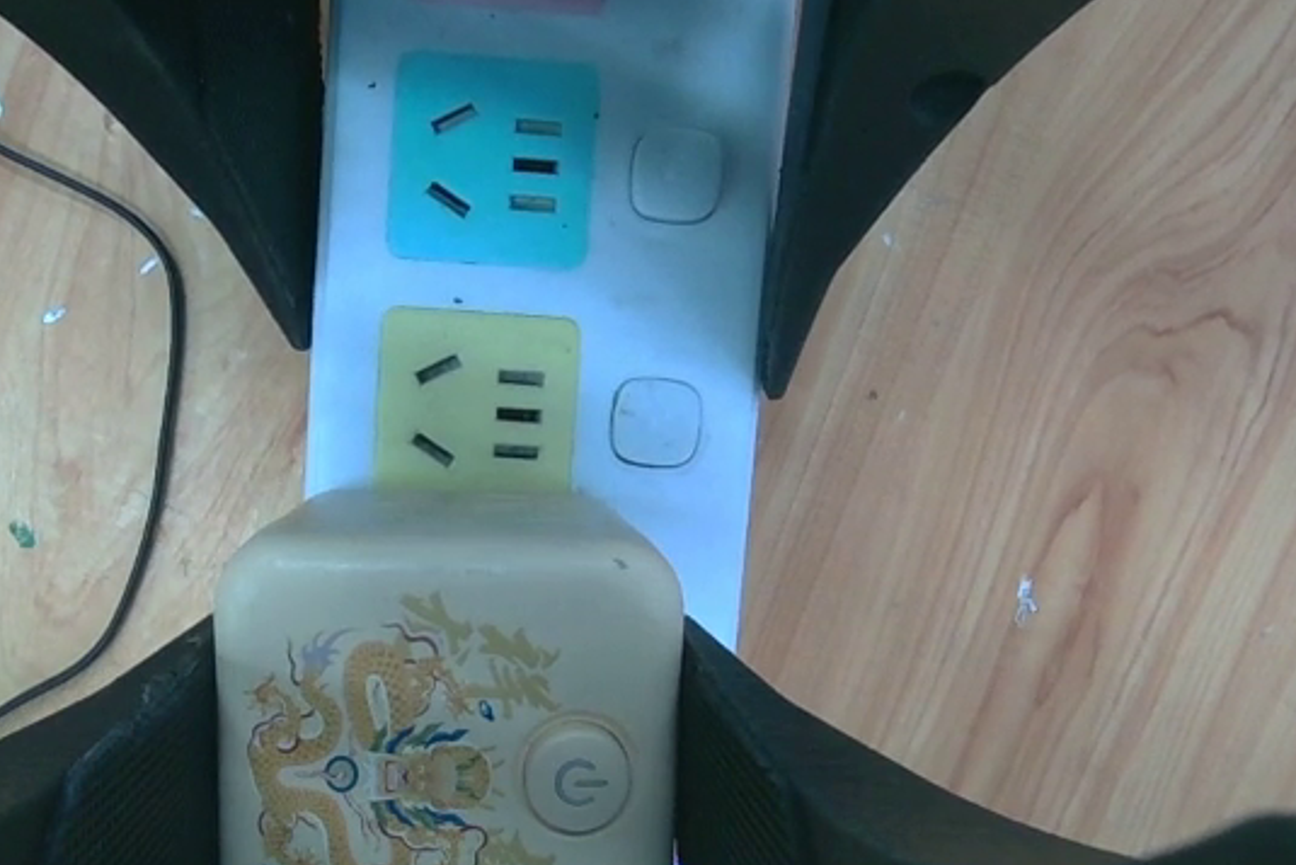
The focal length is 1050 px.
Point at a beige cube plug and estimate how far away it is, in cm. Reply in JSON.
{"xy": [449, 623], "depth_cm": 12.1}
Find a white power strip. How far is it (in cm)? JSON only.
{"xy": [614, 243], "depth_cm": 17.5}
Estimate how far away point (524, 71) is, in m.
0.17
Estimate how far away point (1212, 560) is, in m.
0.22
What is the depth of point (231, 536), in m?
0.21
